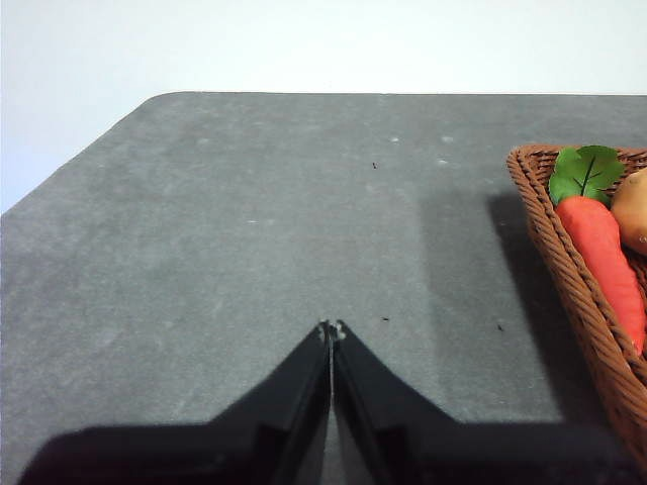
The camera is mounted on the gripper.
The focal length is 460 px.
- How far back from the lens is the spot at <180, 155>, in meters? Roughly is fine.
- 0.52 meters
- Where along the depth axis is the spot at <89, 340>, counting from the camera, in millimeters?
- 284 millimeters
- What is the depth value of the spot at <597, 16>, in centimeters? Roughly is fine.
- 66 centimeters
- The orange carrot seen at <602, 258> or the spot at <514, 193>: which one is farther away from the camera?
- the spot at <514, 193>
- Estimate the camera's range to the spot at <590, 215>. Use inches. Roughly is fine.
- 13 inches
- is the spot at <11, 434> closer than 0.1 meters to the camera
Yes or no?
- no
